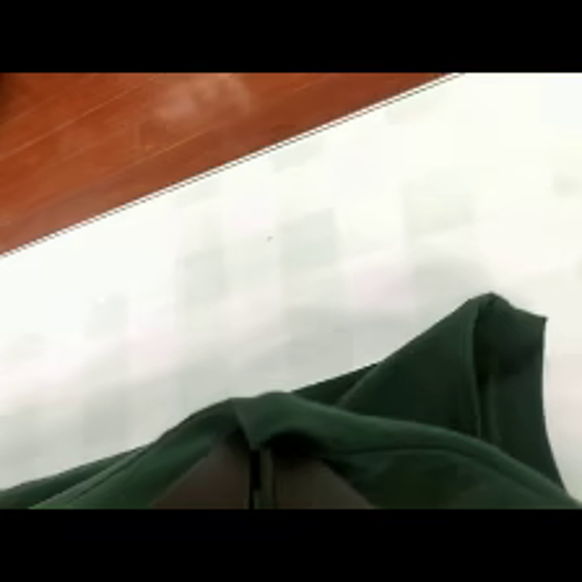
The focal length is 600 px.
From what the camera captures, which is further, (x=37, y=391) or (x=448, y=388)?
(x=37, y=391)

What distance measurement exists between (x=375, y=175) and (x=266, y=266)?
89mm

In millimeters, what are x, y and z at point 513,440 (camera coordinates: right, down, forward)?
(124, 55, 285)

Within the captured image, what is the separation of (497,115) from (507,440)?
0.615 feet

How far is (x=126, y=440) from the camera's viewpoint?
393mm

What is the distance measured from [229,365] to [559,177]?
0.699ft

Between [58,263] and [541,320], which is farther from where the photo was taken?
[58,263]

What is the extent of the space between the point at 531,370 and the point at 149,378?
23.3 centimetres

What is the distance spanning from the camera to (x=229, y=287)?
0.395 metres

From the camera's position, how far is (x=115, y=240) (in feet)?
1.510

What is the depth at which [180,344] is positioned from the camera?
1.307ft

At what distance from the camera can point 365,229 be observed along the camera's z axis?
14.25 inches

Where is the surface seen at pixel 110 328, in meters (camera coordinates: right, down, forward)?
(-0.103, 0.003, 0.432)

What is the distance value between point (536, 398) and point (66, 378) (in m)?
0.311

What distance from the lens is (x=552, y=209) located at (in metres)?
0.314

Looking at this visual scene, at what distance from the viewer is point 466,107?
14.05 inches

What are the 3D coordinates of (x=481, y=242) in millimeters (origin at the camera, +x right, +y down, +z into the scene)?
(125, -44, 325)

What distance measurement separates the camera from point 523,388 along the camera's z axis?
291 millimetres

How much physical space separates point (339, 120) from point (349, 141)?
0.069ft

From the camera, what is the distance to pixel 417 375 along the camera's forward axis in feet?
1.023

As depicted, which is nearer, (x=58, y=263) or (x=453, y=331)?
(x=453, y=331)
